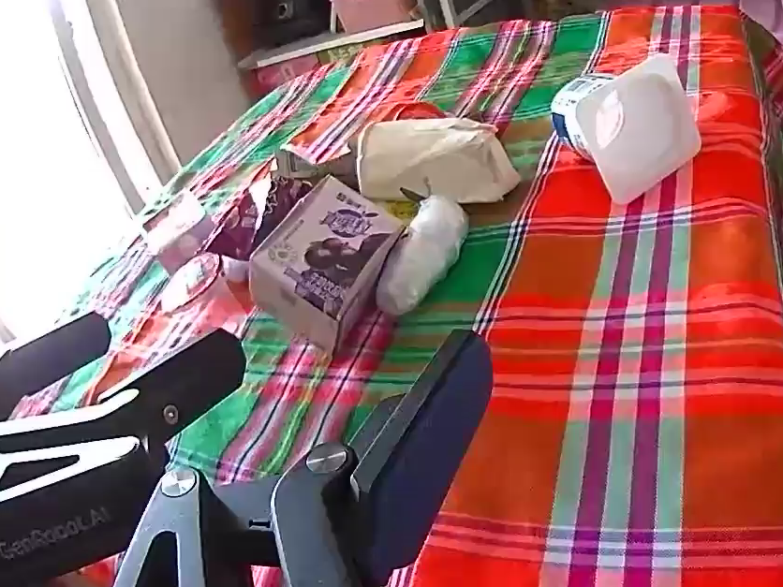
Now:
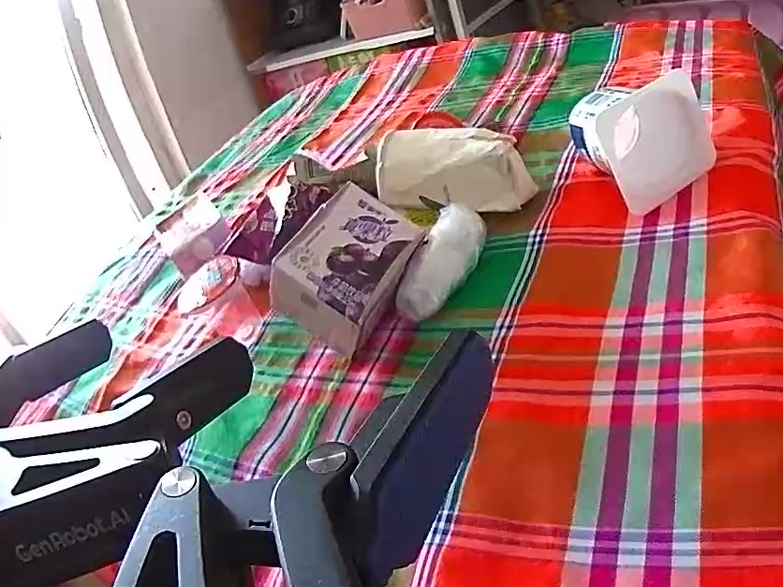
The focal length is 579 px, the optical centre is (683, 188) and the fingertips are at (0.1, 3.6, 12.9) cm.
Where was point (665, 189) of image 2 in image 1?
[649, 177]
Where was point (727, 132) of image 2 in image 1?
[713, 118]
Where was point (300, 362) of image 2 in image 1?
[282, 359]
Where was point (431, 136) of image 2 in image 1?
[412, 127]
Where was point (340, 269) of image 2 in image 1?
[319, 264]
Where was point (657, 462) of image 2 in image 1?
[638, 459]
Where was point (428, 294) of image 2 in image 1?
[408, 288]
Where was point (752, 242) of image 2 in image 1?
[738, 229]
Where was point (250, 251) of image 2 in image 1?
[232, 247]
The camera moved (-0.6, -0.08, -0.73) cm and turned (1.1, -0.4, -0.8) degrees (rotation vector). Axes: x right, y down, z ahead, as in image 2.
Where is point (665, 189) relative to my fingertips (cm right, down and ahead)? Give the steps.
Same point in image 1: (649, 177)
Lens distortion: small
Without the rotation = (649, 177) rotated by (-1.1, 0.4, 0.8) degrees = (653, 188)
Shift in x = 653 − 665 = -12 px
Pixels from centre = 653 − 683 = -30 px
Depth = (focal length × move right − pixels from centre × move ahead) / shift = (579 × (-0.6) − (-30) × (-0.73)) / (-12) = (-347.4 − 21.9) / (-12) = -369.3 / (-12) = 30.8 cm
Right of the camera = (x − centre x) × depth / focal length = (665 − 683) × 30.8 / 579 = -1.0 cm
Down from the camera = (y − centre y) × depth / focal length = (189 − 188) × 30.8 / 579 = 0.1 cm
Offset = (right, down, depth) − fingertips = (-1.0, 0.1, 30.8) − (0.1, 3.6, 12.9) = (-1.1, -3.5, 17.9) cm
Between the fingers? no
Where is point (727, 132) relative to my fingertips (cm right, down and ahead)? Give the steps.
Same point in image 1: (713, 118)
Lens distortion: small
Without the rotation = (713, 118) rotated by (-1.1, 0.4, 0.8) degrees = (718, 130)
Shift in x = 718 − 727 = -9 px, too small to triangulate
Estimated depth ≈ 36.3 cm
Right of the camera = (x − centre x) × depth / focal length = (727 − 683) × 36.3 / 579 = 2.8 cm
Down from the camera = (y − centre y) × depth / focal length = (132 − 188) × 36.3 / 579 = -3.5 cm
Offset = (right, down, depth) − fingertips = (2.8, -3.5, 36.3) − (0.1, 3.6, 12.9) = (2.7, -7.1, 23.4) cm
Between the fingers? no
